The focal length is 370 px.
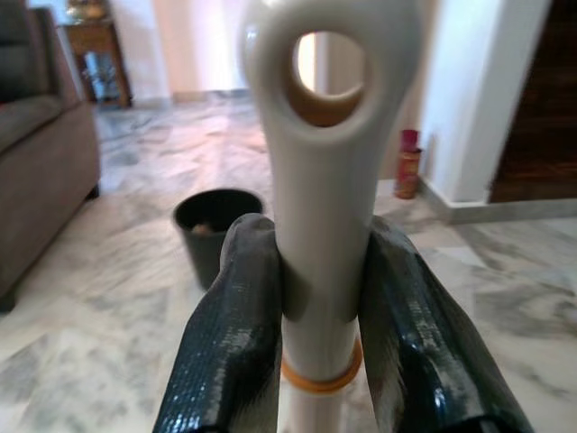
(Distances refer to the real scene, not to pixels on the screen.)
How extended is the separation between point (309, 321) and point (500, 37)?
1.308 metres

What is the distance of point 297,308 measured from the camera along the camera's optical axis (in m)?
0.086

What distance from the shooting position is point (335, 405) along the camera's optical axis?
0.385 feet

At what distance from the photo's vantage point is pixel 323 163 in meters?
0.063

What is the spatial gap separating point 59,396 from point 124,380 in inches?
6.08

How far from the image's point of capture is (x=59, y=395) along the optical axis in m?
0.920

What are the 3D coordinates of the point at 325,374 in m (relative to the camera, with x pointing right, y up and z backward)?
(0.010, -0.044, -0.101)

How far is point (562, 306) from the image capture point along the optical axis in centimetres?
106.8

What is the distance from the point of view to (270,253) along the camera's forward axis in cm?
7.8

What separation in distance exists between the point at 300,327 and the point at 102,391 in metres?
1.036

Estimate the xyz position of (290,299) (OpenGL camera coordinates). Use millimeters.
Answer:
(0, -19, -84)

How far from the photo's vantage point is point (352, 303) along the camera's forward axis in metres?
0.088

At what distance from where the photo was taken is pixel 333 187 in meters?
0.066

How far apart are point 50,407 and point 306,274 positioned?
3.619ft

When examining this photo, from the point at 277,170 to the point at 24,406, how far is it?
45.27 inches

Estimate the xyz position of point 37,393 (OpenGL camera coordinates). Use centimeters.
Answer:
(-63.0, -44.7, -92.6)

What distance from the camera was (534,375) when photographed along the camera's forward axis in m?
0.887

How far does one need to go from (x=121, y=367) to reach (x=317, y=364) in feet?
3.425
